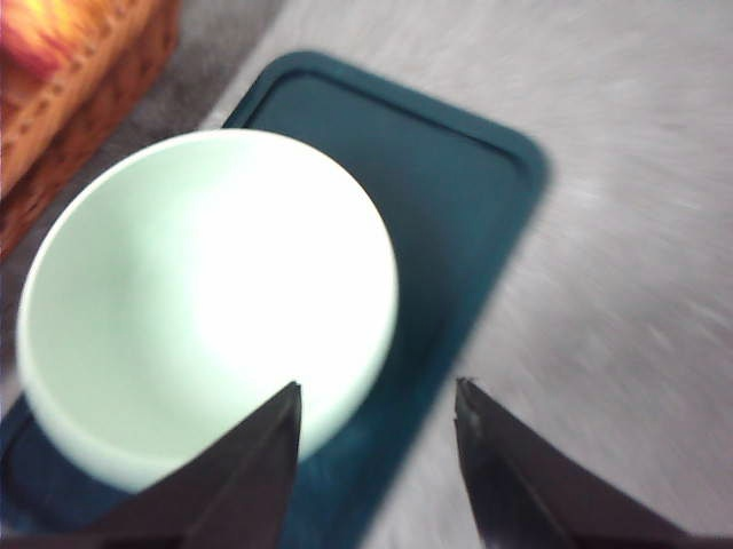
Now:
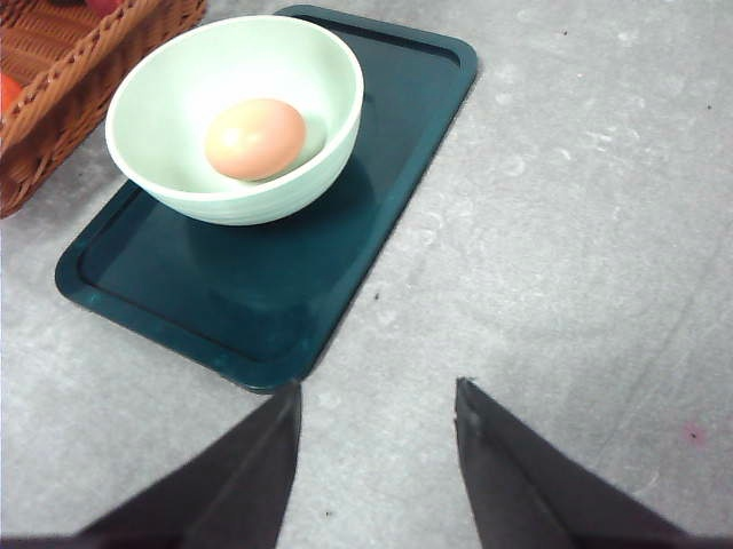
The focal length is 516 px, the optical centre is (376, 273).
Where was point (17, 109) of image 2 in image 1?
out of view
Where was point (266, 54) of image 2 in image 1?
[256, 186]
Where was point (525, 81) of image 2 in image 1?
[615, 208]
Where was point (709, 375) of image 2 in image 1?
out of view
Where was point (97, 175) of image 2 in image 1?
hidden
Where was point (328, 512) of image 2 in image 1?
out of view
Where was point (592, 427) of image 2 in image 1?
out of view
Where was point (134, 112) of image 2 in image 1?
[59, 297]
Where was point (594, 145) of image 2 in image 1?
[708, 331]
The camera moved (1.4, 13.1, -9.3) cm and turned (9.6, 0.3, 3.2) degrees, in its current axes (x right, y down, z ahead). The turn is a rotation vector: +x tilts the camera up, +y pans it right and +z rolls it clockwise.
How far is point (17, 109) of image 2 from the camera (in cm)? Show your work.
Match in image 1: out of view, so can't triangulate
Depth by eye ≈ 26.4 cm
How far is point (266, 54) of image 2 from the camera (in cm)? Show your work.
Match in image 1: (256, 186)
Lens distortion: small
Without the rotation = (256, 186) rotated by (-9.6, -0.3, -3.2) degrees = (252, 280)
Parallax in y = 280 - 54 = 226 px
Pixels from centre = 280 - 273 = 7 px
Depth = (focal length × move down - pixels from centre × move ahead) / parallax = (516 × 13.1 - 7 × (-9.3)) / 226 = (6759.6 - (-65.1)) / 226 = 6824.7 / 226 = 30.2 cm
